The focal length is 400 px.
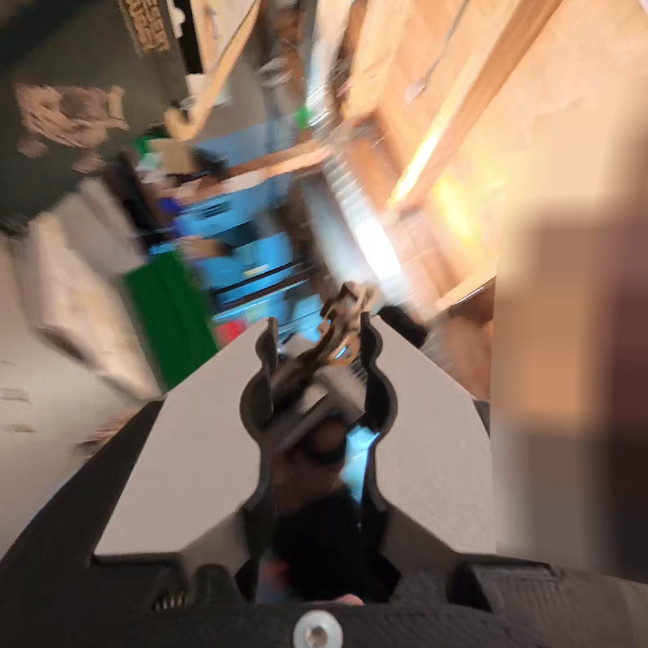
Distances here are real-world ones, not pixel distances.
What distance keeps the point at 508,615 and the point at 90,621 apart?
5.7 centimetres

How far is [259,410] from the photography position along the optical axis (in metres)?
0.103

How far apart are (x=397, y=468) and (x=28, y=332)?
288mm

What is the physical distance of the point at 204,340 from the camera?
61.8 cm

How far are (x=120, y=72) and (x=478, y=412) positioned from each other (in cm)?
31.4

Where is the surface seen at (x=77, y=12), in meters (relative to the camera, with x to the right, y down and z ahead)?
(-0.137, -0.170, 0.239)

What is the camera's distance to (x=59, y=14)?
23.7 cm

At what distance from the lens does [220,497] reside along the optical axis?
68 millimetres

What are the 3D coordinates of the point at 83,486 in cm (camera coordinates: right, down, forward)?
(-4.4, 3.0, 7.0)

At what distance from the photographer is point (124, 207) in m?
3.201

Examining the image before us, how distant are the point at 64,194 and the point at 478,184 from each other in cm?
415.5

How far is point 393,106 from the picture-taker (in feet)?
15.563

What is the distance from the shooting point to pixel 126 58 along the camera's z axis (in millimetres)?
279

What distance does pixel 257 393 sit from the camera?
10.0 centimetres

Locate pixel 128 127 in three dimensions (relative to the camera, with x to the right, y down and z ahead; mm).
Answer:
(-146, -143, 313)

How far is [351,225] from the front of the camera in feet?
16.293
